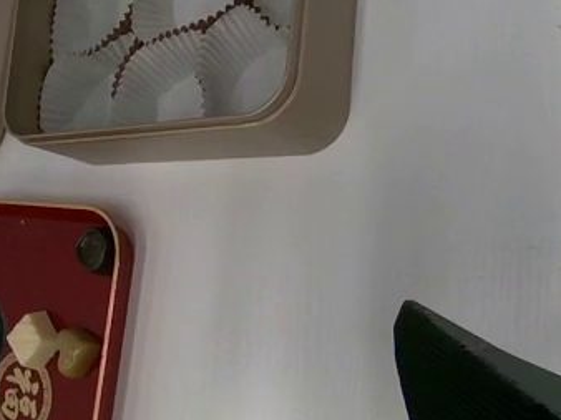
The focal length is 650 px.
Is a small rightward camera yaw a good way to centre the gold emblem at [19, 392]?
no
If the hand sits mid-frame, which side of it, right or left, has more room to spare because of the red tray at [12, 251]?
right
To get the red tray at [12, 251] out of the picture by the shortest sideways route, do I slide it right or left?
left
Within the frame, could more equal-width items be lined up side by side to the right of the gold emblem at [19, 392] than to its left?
yes
